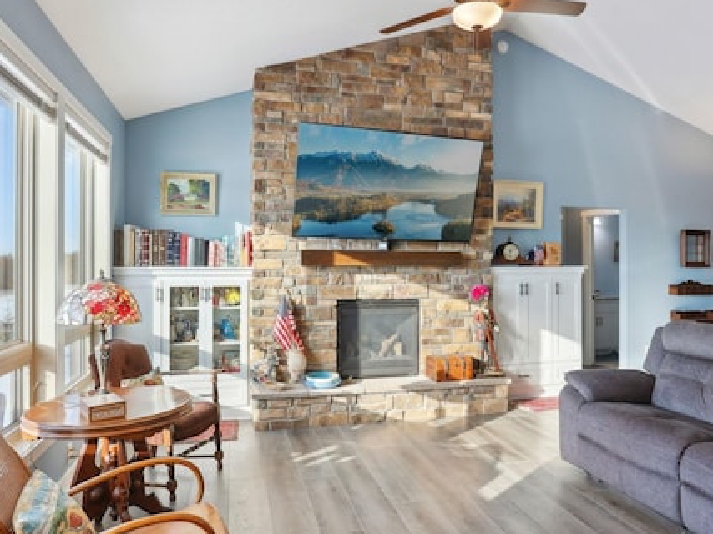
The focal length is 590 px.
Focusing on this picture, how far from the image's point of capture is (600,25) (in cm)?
554

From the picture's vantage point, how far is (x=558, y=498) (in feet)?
10.6

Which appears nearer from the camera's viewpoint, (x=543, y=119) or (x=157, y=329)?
(x=157, y=329)

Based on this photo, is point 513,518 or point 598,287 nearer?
point 513,518

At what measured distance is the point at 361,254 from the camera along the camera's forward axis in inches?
205

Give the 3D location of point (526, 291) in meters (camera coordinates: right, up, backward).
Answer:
(1.72, -0.25, -5.83)

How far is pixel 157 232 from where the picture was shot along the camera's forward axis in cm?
518

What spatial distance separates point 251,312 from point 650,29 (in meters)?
4.39

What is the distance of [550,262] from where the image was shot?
6.03 m

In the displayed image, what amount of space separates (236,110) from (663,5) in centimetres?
384

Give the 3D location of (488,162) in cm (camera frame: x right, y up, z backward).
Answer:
(128, 101, -568)

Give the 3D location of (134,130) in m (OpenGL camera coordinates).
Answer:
(-1.99, 1.22, -5.43)

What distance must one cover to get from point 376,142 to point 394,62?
2.79 feet

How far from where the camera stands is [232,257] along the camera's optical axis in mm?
5397

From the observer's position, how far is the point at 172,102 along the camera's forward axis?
530 centimetres

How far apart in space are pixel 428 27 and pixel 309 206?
1991 millimetres

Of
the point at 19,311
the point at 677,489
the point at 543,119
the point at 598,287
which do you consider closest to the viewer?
the point at 677,489

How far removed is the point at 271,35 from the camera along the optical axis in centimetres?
442

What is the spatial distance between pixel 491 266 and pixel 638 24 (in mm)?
2564

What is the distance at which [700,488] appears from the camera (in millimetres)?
2567

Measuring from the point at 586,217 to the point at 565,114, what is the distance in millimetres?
1916

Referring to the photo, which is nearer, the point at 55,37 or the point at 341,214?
the point at 55,37

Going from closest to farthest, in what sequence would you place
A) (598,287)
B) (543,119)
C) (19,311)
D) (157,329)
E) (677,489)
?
1. (677,489)
2. (19,311)
3. (157,329)
4. (543,119)
5. (598,287)
